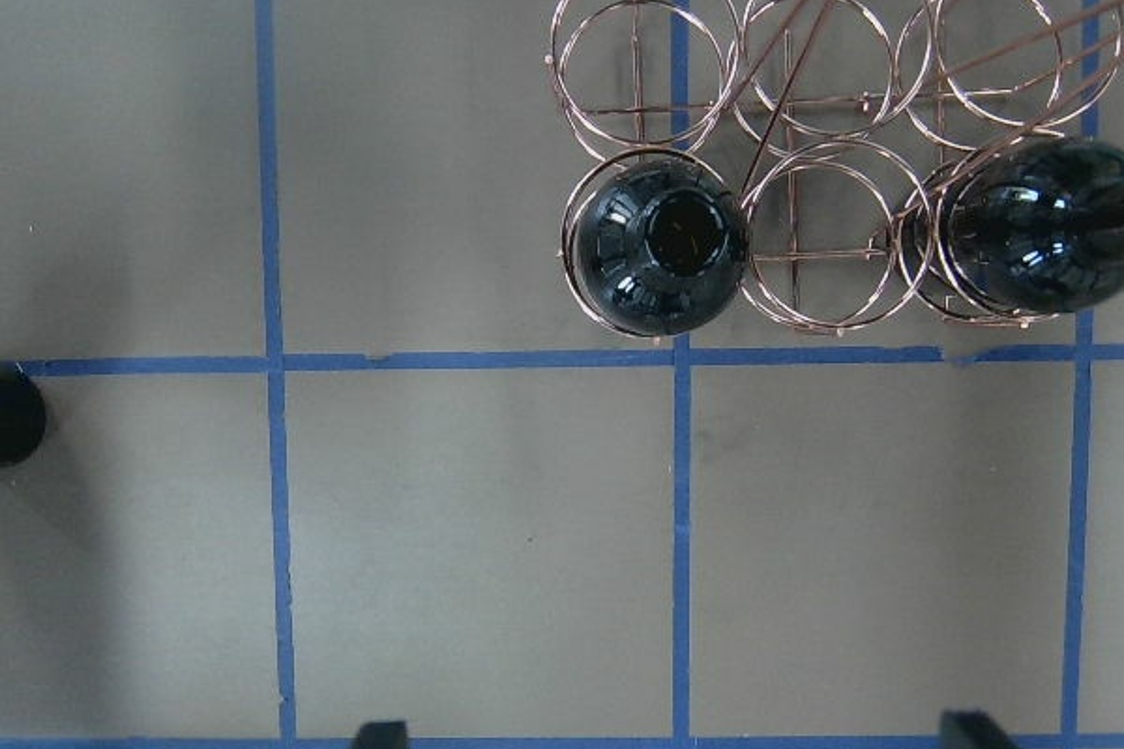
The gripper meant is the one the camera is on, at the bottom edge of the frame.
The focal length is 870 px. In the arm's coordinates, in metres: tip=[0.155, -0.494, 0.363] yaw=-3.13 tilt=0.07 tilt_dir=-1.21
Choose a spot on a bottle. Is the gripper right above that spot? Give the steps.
Bottle: pixel (1055, 227)
Where the gripper would land: (641, 498)
Error right in the picture ≈ 0.158 m
Error up in the picture ≈ 0.123 m
Picture right, in the arm's axes = (cos(yaw), sin(yaw)) = (cos(-3.13), sin(-3.13)) = (-1.000, -0.012)
Picture up, in the arm's axes = (-sin(yaw), cos(yaw)) = (0.012, -1.000)
Move = error right × picture right + error up × picture up = 0.158 × (-1.000, -0.012) + 0.123 × (0.012, -1.000) = (-0.157, -0.125) m
New position = tip + move = (0.155, -0.494) + (-0.157, -0.125) = (-0.002, -0.619) m
Distance to move = √((-0.157)² + (-0.125)²) = 0.201 m
Lined up (within 0.02 m)? 0.201 ≥ 0.02, so no
